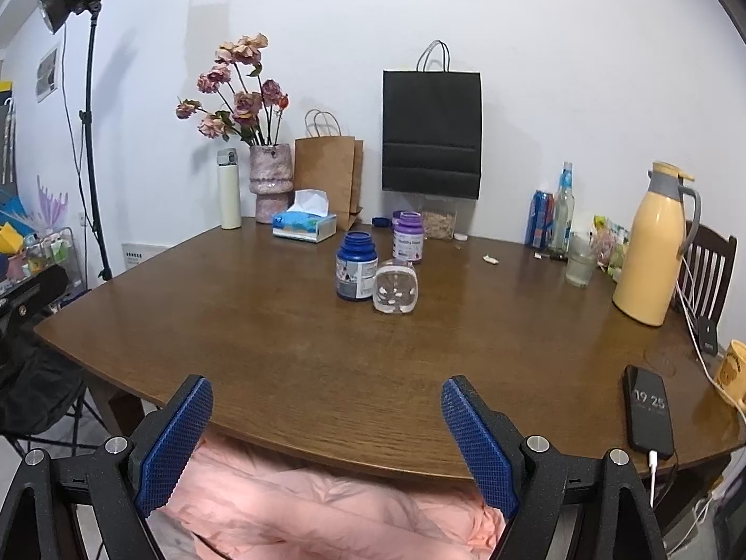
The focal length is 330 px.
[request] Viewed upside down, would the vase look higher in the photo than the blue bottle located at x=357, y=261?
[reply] No.
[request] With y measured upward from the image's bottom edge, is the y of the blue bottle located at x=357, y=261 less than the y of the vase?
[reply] Yes.
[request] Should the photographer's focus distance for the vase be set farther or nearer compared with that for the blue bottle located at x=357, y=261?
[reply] Farther.
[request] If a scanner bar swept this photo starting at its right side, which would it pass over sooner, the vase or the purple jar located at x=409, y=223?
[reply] The purple jar.
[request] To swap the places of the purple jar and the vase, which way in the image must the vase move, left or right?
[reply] Right.
